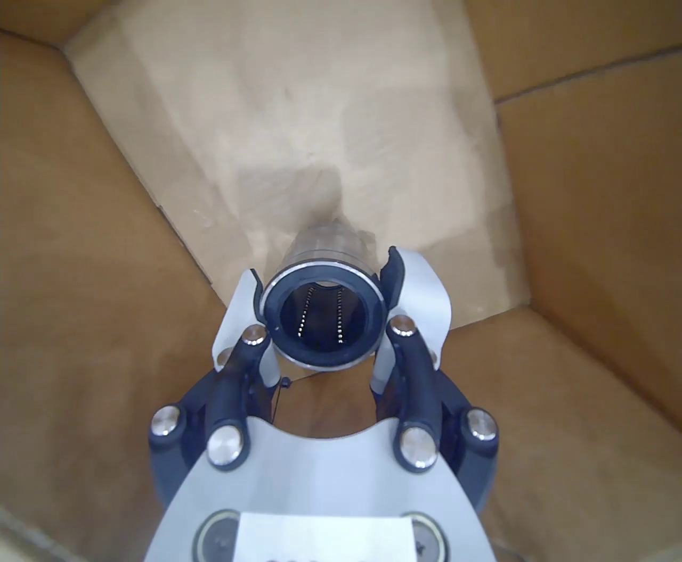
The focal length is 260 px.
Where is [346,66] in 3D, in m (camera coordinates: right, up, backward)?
(0.009, 0.115, -0.136)

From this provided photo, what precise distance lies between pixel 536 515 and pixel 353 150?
0.199 metres

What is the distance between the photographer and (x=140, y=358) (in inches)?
4.75

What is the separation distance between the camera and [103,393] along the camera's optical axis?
9.9 centimetres

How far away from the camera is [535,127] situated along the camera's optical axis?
11.7 cm

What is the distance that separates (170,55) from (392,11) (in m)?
0.125

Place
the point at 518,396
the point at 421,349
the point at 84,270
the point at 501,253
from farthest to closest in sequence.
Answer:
1. the point at 501,253
2. the point at 518,396
3. the point at 84,270
4. the point at 421,349

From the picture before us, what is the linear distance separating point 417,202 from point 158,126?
16.8cm

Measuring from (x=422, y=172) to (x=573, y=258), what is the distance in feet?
0.314

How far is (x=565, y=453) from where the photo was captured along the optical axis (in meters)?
0.106

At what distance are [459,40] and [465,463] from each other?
0.192m

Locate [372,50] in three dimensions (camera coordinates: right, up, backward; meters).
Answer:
(0.022, 0.122, -0.132)

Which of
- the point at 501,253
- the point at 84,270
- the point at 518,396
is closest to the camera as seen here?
the point at 84,270

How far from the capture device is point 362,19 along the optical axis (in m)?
0.126

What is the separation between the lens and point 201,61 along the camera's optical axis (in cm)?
13.6

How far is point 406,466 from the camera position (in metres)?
0.054

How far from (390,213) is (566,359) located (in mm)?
139

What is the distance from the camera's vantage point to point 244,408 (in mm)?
68

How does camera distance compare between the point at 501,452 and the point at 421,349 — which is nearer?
the point at 421,349

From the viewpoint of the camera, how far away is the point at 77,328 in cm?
9.9

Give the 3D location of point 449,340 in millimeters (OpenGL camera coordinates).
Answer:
(92, -52, -195)

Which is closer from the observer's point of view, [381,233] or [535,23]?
[535,23]
